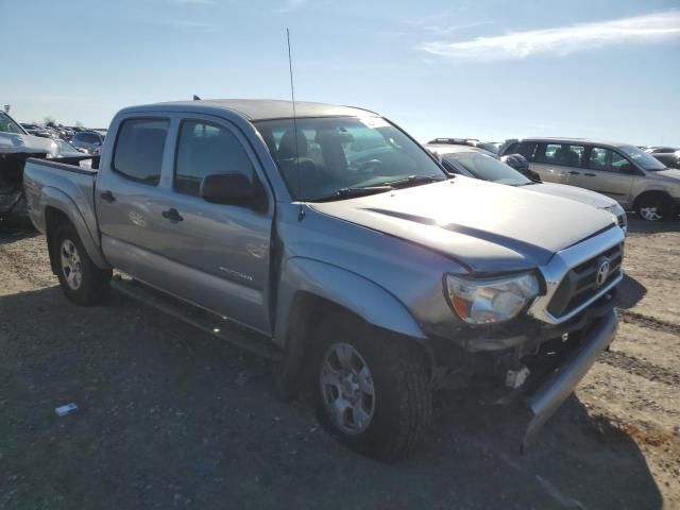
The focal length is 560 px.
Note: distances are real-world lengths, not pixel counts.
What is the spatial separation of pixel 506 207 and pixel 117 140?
130 inches

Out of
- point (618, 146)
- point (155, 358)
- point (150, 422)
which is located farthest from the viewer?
point (618, 146)

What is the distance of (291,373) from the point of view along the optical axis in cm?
318

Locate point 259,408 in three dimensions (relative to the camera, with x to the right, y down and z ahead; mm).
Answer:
(-520, 995, 3604)

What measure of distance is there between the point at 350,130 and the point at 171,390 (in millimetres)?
2215

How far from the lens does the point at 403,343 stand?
2.77 metres

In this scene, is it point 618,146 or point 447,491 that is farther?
point 618,146

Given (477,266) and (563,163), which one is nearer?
(477,266)

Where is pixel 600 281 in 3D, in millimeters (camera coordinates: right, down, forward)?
(1419, 142, 3023)

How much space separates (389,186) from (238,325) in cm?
153

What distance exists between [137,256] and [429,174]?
2.37 meters

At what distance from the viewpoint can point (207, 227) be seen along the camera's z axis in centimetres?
362

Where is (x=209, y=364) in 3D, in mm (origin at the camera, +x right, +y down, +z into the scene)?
(-991, 838, 4234)

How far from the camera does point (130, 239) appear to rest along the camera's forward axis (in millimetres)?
4484

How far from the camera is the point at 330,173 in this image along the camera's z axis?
11.5ft

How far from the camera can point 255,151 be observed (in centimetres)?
340

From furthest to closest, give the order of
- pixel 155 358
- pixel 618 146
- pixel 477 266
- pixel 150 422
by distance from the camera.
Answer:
pixel 618 146 → pixel 155 358 → pixel 150 422 → pixel 477 266

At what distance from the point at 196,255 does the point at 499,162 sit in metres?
5.54

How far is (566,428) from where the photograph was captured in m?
3.34

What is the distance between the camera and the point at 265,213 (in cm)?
325

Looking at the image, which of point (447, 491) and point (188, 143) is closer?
point (447, 491)

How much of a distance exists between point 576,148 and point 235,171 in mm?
10026

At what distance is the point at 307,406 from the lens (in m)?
3.62
